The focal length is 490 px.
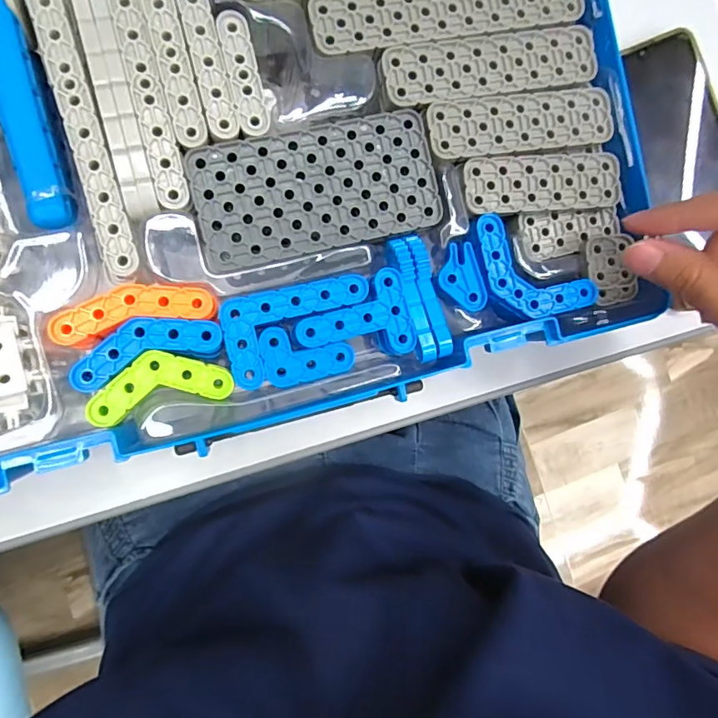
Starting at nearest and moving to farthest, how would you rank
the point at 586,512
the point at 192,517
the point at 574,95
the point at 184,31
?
the point at 184,31 → the point at 574,95 → the point at 192,517 → the point at 586,512

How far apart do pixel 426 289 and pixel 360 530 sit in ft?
0.532

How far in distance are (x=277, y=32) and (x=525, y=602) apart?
262 millimetres

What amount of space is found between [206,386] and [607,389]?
0.951 m

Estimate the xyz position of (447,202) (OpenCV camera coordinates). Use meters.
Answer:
(0.039, -0.068, 0.214)

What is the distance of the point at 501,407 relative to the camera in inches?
18.23

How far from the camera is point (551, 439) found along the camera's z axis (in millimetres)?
961

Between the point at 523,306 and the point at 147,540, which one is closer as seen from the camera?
the point at 523,306

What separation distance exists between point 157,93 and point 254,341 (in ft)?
0.341

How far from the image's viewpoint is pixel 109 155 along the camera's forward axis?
0.190 m

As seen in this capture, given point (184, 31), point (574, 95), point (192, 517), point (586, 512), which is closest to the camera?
point (184, 31)

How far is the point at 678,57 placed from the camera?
0.295 metres

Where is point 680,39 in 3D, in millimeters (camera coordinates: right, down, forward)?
(191, -190, 292)

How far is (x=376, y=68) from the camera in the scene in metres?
0.208

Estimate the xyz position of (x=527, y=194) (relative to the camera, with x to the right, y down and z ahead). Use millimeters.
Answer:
(76, -75, 223)

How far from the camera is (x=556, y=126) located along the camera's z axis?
0.732 feet

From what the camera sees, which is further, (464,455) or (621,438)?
(621,438)

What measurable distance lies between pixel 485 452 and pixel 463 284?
258 mm

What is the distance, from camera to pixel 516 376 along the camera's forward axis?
0.960 ft

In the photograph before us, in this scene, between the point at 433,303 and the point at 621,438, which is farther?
the point at 621,438

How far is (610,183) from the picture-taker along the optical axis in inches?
9.00

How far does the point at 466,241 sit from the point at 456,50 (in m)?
0.083

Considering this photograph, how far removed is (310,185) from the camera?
0.672 ft
